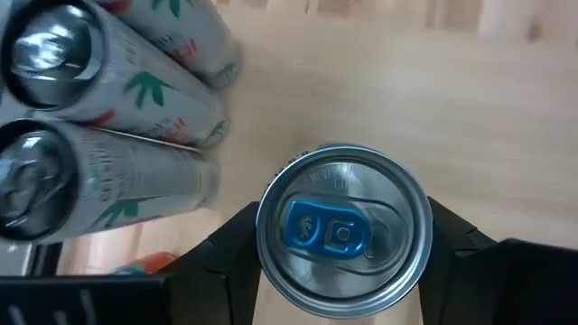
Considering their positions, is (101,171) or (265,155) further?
(265,155)

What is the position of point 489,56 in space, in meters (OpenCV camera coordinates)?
(0.168, -0.092, 0.245)

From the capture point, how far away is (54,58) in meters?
0.12

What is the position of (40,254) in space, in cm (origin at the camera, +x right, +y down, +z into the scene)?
(-28.1, 10.0, 32.4)

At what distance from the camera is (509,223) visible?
0.23m

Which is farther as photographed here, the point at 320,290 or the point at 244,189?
the point at 244,189

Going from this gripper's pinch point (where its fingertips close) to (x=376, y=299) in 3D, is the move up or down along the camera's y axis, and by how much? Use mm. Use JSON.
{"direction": "down", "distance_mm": 18}

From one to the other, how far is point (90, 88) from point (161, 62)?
0.05m

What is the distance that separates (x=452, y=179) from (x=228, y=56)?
0.21 meters

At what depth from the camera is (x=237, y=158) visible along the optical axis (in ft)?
0.88

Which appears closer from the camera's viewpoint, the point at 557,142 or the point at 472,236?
the point at 472,236

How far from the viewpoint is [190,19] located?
181 millimetres

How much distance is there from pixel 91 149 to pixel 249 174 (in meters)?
0.15

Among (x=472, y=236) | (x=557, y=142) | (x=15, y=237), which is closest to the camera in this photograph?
(x=472, y=236)

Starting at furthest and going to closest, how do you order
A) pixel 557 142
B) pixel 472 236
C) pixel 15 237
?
pixel 557 142 > pixel 15 237 > pixel 472 236

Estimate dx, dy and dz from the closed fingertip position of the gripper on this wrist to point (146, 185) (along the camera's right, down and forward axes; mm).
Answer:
(-90, -8, 52)

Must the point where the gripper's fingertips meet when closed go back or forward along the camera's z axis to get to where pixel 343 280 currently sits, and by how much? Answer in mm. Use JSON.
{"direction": "back", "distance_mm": 27}

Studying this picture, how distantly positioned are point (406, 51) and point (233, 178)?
0.19 metres

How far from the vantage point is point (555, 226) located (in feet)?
0.74

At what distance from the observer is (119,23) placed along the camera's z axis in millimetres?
131

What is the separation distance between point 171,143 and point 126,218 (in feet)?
0.23

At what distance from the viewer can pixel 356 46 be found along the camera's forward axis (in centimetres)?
26.3

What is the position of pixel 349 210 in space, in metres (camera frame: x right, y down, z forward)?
(0.016, 0.013, 0.082)

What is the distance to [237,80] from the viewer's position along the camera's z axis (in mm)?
273

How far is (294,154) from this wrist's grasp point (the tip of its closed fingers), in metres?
0.15

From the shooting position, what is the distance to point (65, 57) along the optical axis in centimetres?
11.9

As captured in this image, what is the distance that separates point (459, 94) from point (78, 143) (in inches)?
10.56
